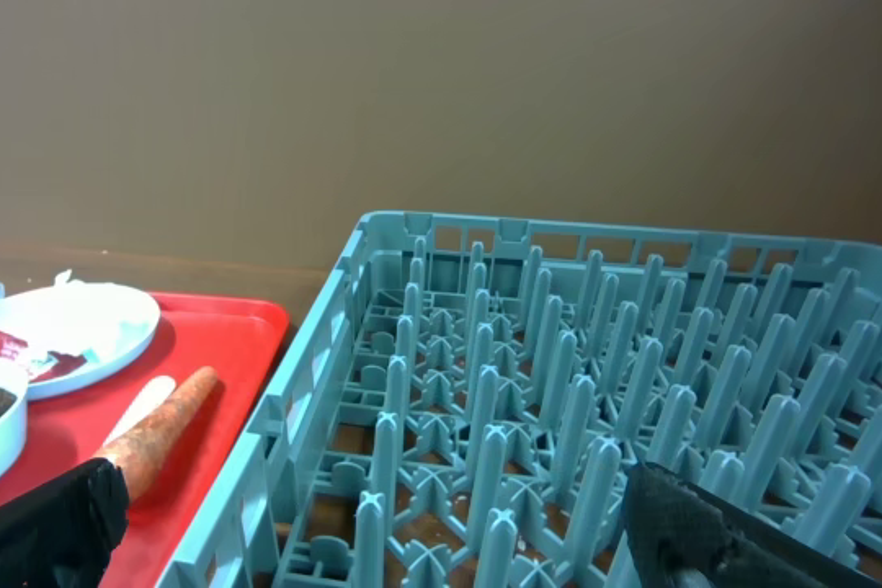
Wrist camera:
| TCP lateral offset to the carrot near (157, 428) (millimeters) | 139 to the left |
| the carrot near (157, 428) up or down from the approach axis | down |
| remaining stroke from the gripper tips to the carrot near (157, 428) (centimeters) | 19.9 |
